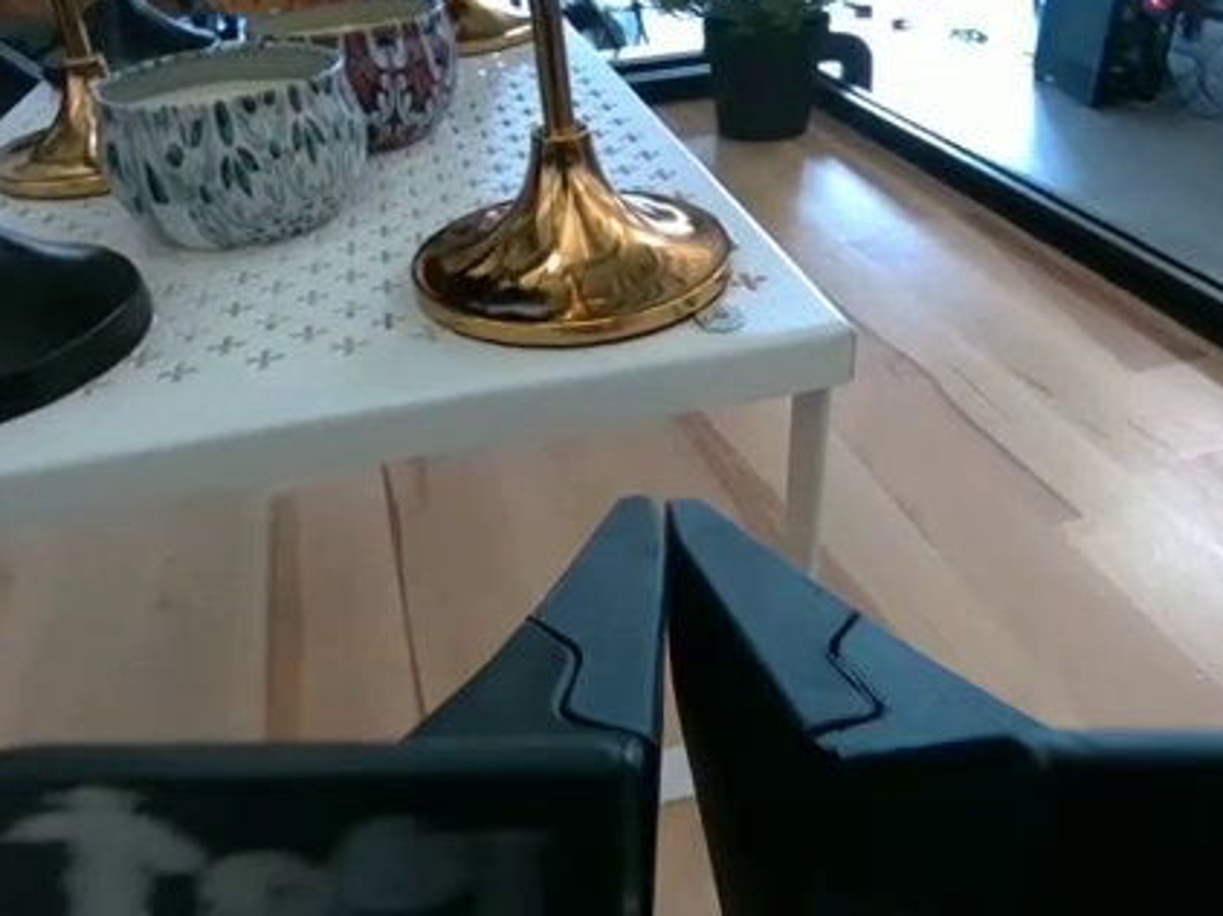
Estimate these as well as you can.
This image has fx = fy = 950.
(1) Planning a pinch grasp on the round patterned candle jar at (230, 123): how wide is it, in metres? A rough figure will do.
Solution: Approx. 0.06 metres.
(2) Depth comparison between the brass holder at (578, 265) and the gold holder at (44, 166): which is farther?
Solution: The gold holder.
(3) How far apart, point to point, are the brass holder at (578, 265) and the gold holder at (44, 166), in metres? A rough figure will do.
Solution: Approx. 0.18 metres.
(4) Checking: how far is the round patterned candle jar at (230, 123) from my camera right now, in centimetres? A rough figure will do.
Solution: Approx. 19 centimetres.
